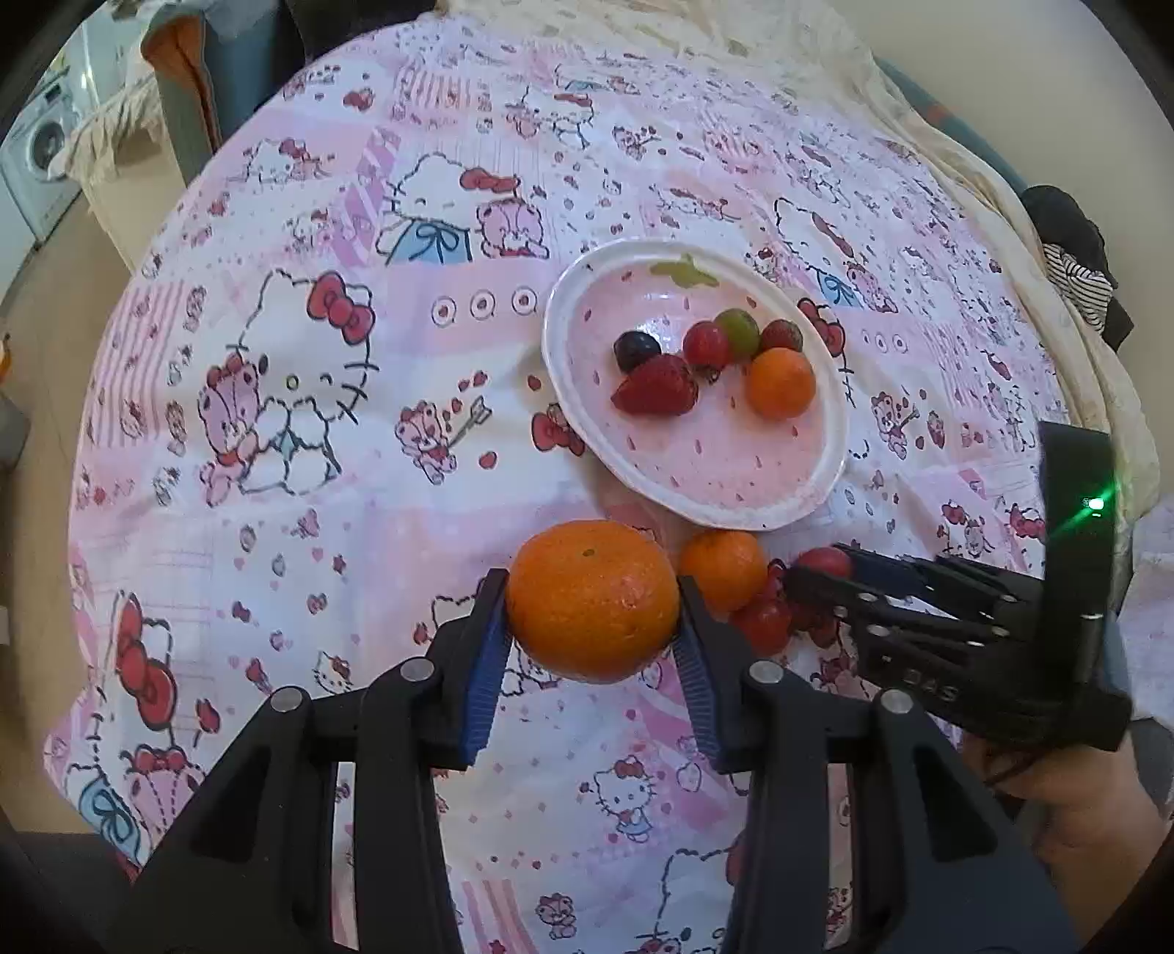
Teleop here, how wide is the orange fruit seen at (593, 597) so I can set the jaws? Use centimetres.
Somewhere near 4.2 centimetres.

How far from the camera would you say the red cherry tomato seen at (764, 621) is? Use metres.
Approximately 0.197 metres.

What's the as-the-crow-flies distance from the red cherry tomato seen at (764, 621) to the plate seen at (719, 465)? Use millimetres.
About 91 millimetres, straight-line.

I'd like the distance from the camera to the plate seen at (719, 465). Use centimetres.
Close to 24.8 centimetres.

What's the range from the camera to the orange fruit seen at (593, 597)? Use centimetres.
Estimated at 9.7 centimetres.

